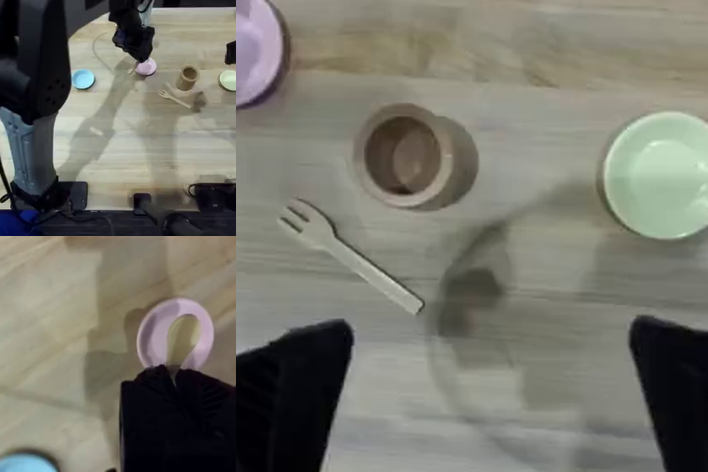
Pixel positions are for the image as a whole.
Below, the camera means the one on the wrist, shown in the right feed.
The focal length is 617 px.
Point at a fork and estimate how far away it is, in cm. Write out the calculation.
Pixel: (353, 262)
Edge pixels: (284, 208), (423, 307)
Size in the image = √((423 - 284)² + (307 - 208)²) = 171 px
Real size ≈ 11.5 cm
Depth = focal length · real size / size in the image = 617 · 11.5 / 171 = 41.5 cm
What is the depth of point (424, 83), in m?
0.403
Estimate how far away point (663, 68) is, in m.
0.394
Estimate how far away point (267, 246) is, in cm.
41.8
